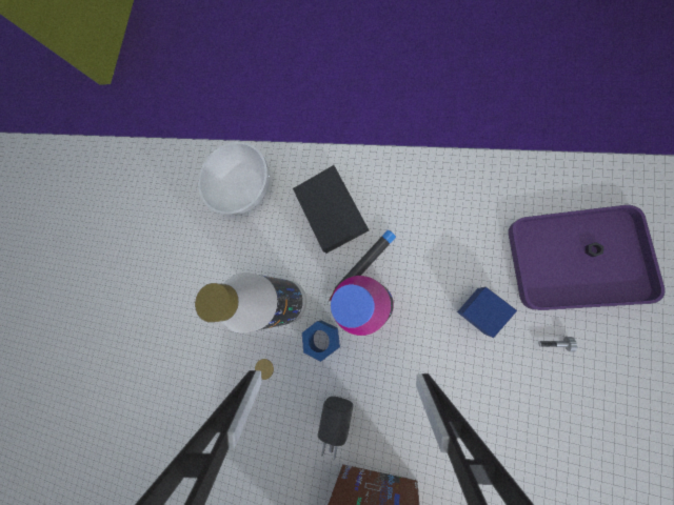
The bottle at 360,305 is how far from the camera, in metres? 0.205 m.
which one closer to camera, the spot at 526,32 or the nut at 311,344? The nut at 311,344.
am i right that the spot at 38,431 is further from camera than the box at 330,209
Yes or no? Yes.
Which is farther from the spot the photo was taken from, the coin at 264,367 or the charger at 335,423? The coin.
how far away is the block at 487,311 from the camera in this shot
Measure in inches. 11.2 in.
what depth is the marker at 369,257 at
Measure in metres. 0.339 m.
